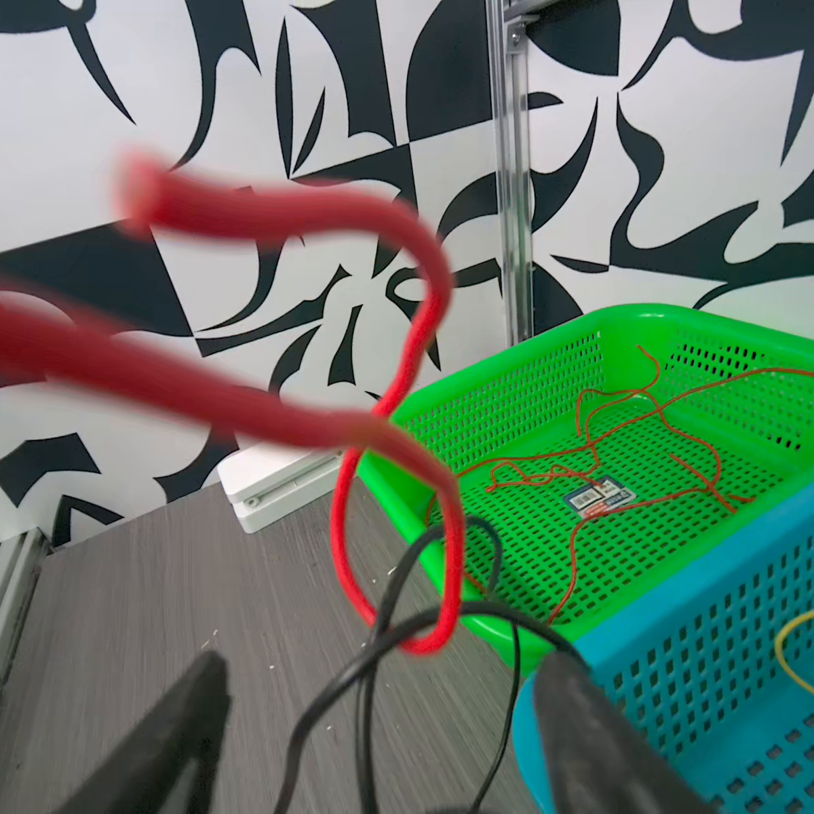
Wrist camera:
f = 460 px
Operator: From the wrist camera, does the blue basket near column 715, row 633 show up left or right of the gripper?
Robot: Right
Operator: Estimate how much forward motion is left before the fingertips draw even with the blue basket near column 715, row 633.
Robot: 0.098 metres
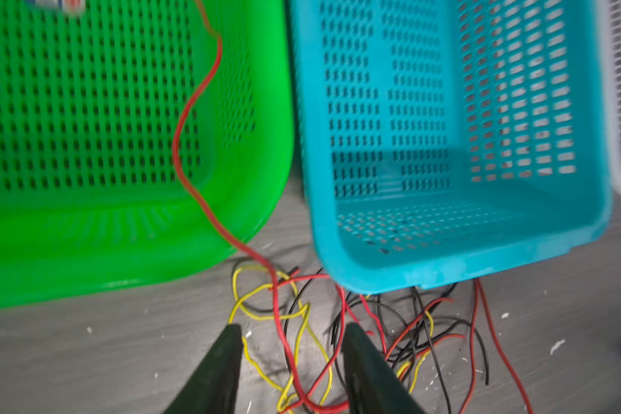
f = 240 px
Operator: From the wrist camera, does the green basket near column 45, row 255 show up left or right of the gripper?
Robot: Left
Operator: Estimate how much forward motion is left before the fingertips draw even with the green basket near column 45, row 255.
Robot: 0.013 metres
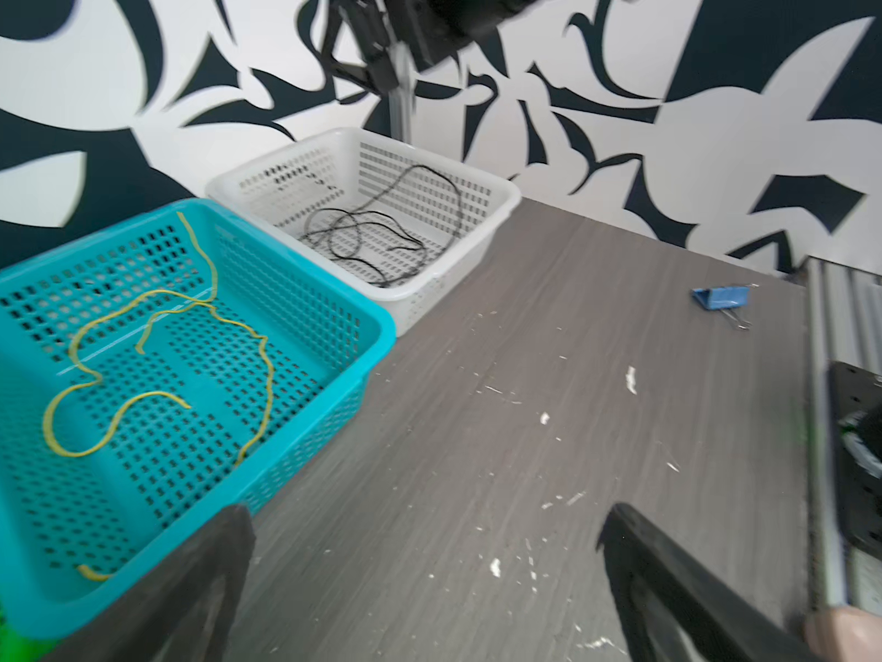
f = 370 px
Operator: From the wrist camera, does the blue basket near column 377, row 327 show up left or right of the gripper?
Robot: Left
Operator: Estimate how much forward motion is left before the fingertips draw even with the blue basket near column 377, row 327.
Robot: 0.222 metres
